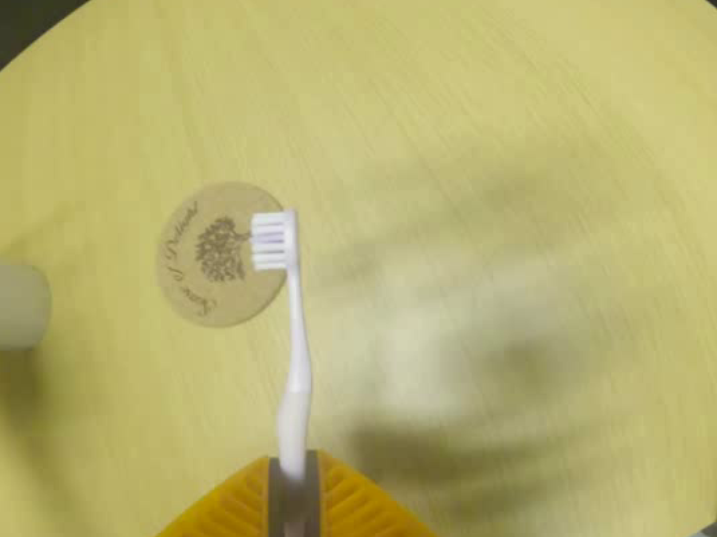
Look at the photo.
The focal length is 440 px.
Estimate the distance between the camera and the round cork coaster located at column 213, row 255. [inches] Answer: approximately 10.2 inches
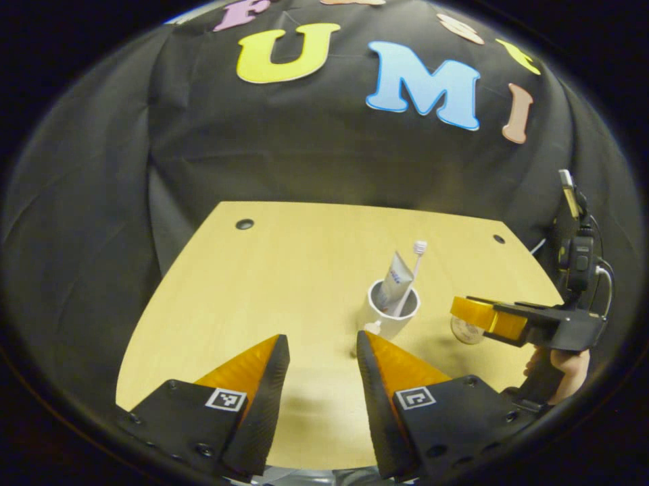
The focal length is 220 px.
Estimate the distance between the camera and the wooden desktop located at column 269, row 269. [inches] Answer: approximately 17.2 inches
